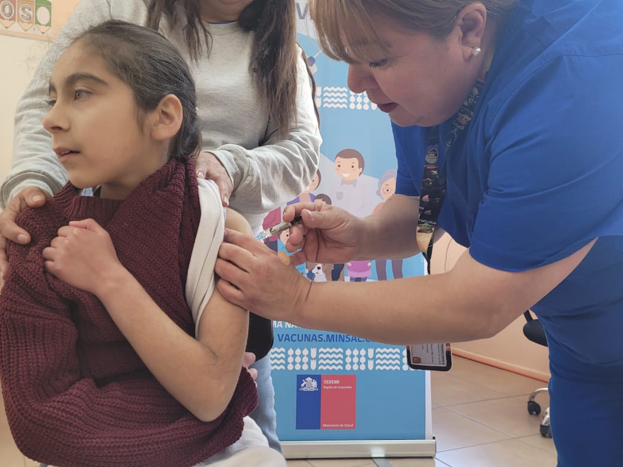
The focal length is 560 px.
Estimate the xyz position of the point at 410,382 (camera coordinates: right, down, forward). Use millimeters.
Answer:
(477, 721, 2761)

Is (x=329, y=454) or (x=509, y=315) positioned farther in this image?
(x=329, y=454)

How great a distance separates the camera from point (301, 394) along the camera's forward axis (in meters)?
2.70

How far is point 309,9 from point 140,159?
0.42 m

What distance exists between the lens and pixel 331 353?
8.95ft

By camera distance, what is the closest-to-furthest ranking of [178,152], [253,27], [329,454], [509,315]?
1. [509,315]
2. [178,152]
3. [253,27]
4. [329,454]

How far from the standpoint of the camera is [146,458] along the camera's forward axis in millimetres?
800

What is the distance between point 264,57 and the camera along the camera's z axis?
4.12 ft

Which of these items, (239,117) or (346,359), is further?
(346,359)

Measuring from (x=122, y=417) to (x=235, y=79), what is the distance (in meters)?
0.72

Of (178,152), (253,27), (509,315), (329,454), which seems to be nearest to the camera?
(509,315)

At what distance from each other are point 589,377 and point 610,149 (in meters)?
0.62

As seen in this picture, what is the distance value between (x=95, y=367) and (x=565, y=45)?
873mm

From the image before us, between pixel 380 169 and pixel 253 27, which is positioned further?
pixel 380 169

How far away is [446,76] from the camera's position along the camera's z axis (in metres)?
0.98

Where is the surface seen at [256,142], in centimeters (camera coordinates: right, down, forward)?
(-13, -21, 129)

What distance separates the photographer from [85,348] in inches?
34.7

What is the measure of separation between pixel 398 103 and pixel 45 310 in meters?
0.69

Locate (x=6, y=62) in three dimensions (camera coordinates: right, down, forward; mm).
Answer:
(-2122, -1188, 3810)

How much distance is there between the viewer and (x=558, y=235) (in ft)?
2.67

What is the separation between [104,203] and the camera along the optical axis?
37.3 inches

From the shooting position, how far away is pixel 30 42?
12.7 ft

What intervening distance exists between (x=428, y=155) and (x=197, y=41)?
551mm
